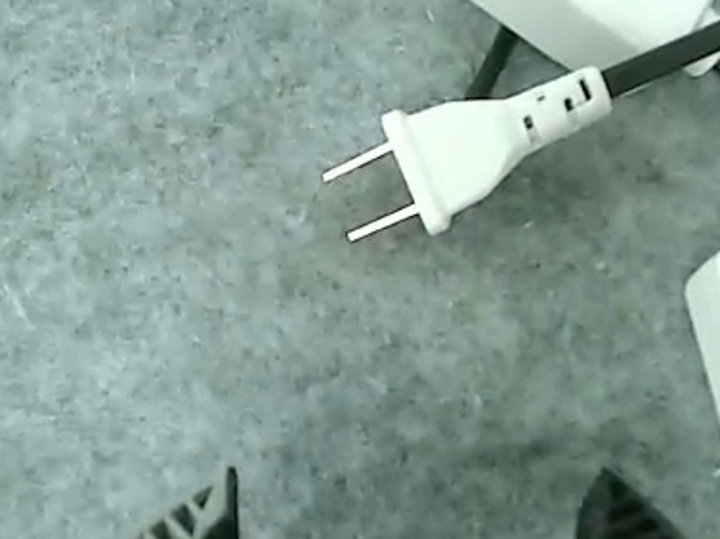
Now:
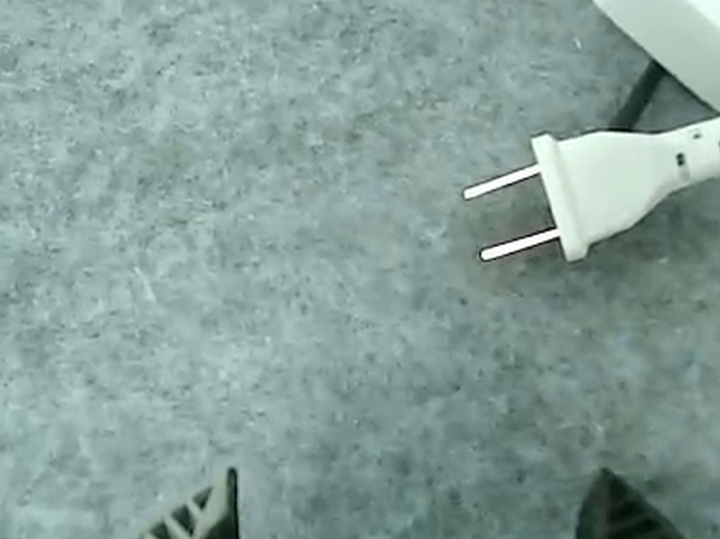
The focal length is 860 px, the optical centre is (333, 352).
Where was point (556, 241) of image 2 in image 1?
[417, 216]
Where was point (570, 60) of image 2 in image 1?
[424, 32]
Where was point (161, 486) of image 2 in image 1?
[46, 502]
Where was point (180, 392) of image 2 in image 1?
[59, 406]
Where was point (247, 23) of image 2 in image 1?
[99, 25]
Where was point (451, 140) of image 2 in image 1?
[312, 124]
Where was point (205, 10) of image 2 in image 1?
[56, 15]
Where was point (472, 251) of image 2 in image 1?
[339, 234]
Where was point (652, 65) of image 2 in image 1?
[502, 31]
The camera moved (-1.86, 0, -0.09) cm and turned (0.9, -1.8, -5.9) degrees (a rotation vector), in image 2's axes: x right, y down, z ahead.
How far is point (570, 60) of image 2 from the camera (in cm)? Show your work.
Same point in image 1: (424, 32)
Lens distortion: small
With the camera's turn undone = (424, 32) rotated by (-0.9, 1.8, 5.9) degrees = (483, 58)
Disparity in x = 483 − 570 = -87 px
Pixels from centre = 483 − 333 = 150 px
Depth = (focal length × move right − pixels from centre × move ahead) ÷ disparity = (860 × (-1.86) − 150 × (-0.09)) ÷ (-87) = (-1599.6 − (-13.5)) ÷ (-87) = -1586.1 ÷ (-87) = 18.2 cm
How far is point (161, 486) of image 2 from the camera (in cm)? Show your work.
Same point in image 1: (46, 502)
Lens distortion: small
With the camera's turn undone = (46, 502) rotated by (-0.9, 1.8, 5.9) degrees = (61, 486)
Disparity in x = 61 − 161 = -100 px
Pixels from centre = 61 − 333 = -272 px
Depth = (focal length × move right − pixels from centre × move ahead) ÷ disparity = (860 × (-1.86) − (-272) × (-0.09)) ÷ (-100) = (-1599.6 − 24.48) ÷ (-100) = -1624.08 ÷ (-100) = 16.2 cm
